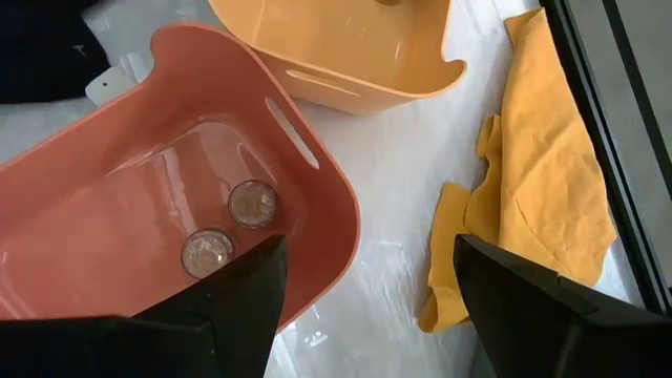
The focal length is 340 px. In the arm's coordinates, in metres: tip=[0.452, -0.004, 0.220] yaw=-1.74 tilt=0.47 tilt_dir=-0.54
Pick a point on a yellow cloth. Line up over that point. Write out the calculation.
Yellow cloth: at (536, 189)
Spot straight below the gripper: (314, 227)
Offset right in the image ≈ 0.218 m
Offset up in the image ≈ 0.036 m
Image right, in the arm's axes = (cos(yaw), sin(yaw)) = (cos(-1.74), sin(-1.74)) = (-0.168, -0.986)
Image up, in the arm's axes = (-sin(yaw), cos(yaw)) = (0.986, -0.168)
Move = offset right × image right + offset up × image up = 0.218 × (-0.168, -0.986) + 0.036 × (0.986, -0.168) = (-0.001, -0.221) m
Goal = tip + move = (0.452, -0.004) + (-0.001, -0.221) = (0.451, -0.225) m
Length of the move = √((-0.001)² + (-0.221)²) = 0.221 m
Lined up before moving (within 0.02 m)? 0.221 ≥ 0.02, so no
